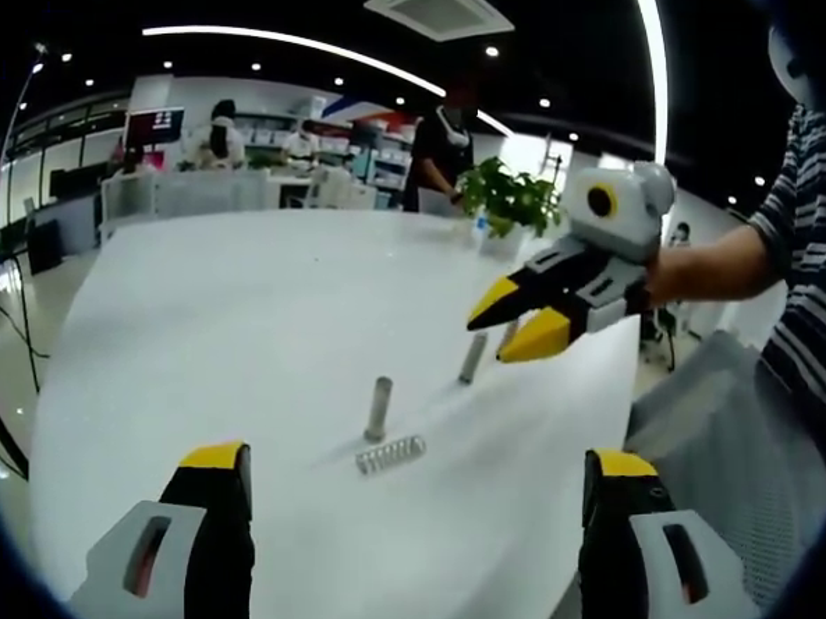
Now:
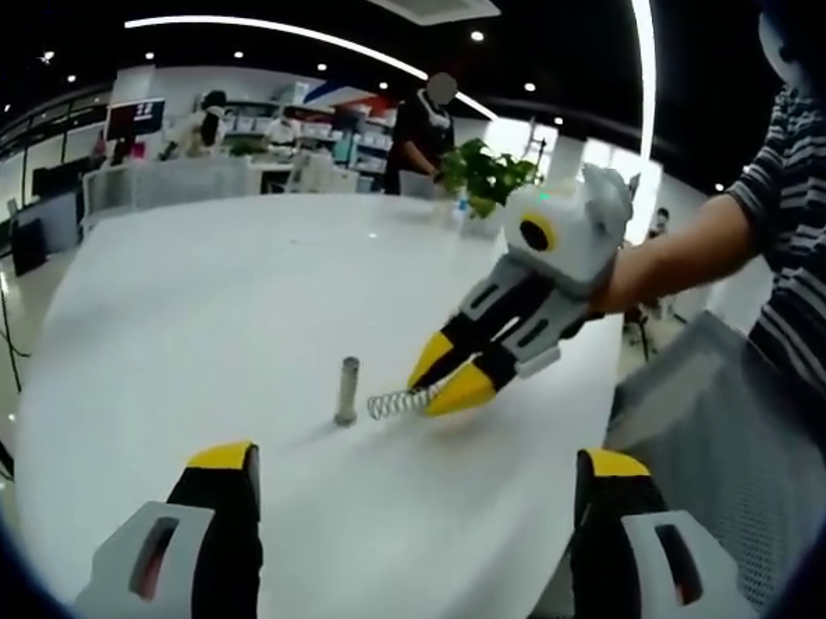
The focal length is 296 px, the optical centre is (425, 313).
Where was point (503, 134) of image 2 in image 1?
[519, 152]
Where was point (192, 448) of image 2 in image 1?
hidden
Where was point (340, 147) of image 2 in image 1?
[358, 162]
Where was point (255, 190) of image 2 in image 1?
[274, 203]
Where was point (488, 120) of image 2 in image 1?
[503, 136]
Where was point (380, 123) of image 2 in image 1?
[398, 139]
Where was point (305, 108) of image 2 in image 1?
[323, 122]
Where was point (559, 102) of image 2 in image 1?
[574, 118]
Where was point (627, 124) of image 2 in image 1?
[641, 139]
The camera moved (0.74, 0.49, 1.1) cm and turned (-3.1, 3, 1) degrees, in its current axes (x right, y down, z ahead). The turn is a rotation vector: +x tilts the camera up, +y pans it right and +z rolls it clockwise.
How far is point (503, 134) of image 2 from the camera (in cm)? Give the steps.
In image 1: (519, 152)
Lens distortion: too large to triangulate
Depth ≈ 455.5 cm
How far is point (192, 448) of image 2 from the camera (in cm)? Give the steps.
In image 1: hidden, so can't triangulate
Depth ≈ 14.1 cm
